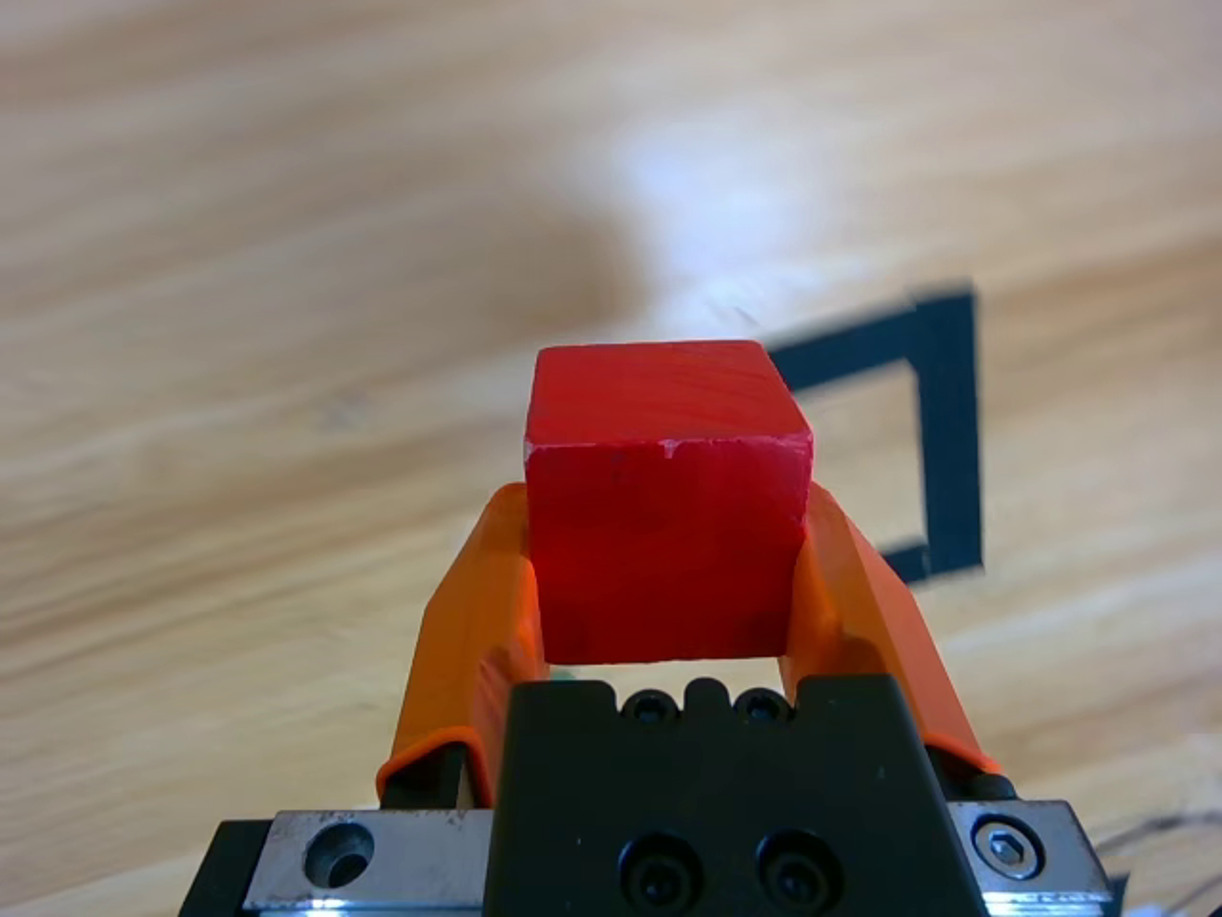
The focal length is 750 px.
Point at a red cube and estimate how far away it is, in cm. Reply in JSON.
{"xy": [669, 449], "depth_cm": 10.8}
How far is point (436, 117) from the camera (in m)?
0.18
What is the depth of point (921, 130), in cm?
19.1
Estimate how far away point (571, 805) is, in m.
0.07
